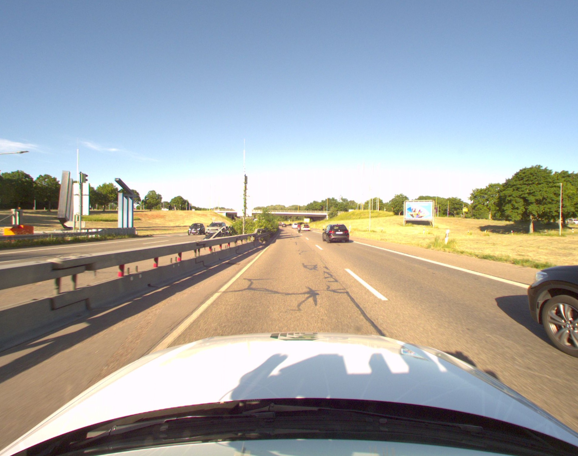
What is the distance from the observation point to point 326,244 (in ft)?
71.6

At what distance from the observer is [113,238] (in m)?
26.8

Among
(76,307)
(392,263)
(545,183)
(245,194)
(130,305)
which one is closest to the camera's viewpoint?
(76,307)

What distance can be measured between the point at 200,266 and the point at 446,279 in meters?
7.47

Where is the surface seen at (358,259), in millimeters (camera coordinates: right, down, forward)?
(2864, 1295, 11912)

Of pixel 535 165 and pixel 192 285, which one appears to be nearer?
pixel 192 285

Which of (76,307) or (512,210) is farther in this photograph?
(512,210)

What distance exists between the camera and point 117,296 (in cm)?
560

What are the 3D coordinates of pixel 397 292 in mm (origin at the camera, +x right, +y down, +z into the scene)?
(2339, 1376, 6233)

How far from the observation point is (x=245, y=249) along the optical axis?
54.5 ft

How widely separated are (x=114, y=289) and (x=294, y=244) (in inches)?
676

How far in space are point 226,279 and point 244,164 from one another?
18.7 m

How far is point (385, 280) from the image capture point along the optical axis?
25.1ft

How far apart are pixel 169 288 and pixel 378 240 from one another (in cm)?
2076

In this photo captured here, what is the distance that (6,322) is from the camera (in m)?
3.57

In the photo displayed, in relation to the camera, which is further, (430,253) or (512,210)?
(512,210)

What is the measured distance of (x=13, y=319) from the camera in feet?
12.0

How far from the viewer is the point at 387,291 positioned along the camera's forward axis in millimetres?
6467

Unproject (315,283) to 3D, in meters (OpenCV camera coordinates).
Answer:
(0.68, 1.39, 7.40)

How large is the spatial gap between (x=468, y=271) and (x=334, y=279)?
4165 millimetres

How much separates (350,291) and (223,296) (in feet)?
9.10

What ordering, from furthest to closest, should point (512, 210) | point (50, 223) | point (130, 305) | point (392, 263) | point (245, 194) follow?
point (50, 223) → point (512, 210) → point (245, 194) → point (392, 263) → point (130, 305)

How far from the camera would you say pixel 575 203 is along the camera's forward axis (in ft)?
185
